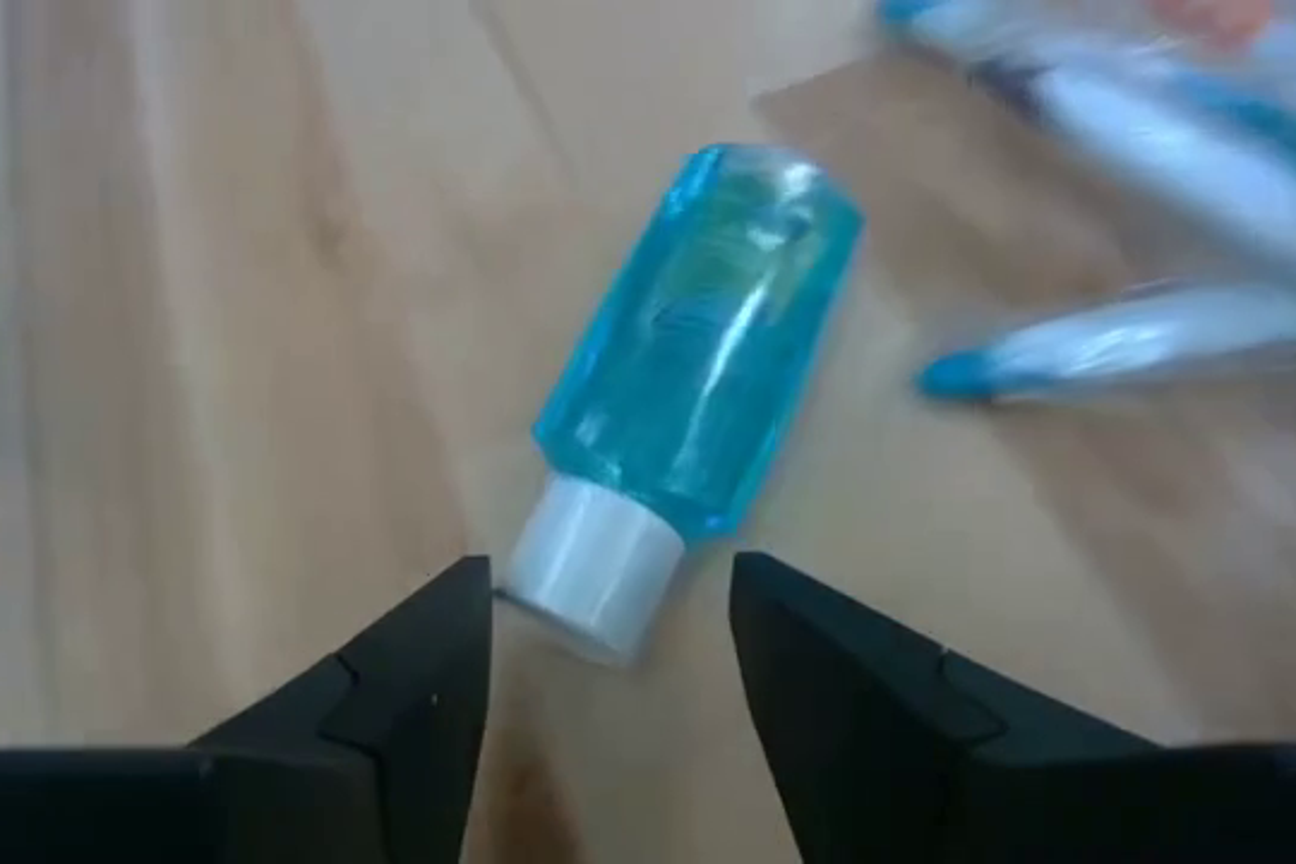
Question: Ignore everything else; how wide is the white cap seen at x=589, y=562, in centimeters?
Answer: 2.2 cm

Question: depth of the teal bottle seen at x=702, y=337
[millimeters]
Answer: 118 mm

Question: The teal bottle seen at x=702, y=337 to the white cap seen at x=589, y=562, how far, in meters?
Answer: 0.039 m

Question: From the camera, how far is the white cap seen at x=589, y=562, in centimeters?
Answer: 10.7 cm

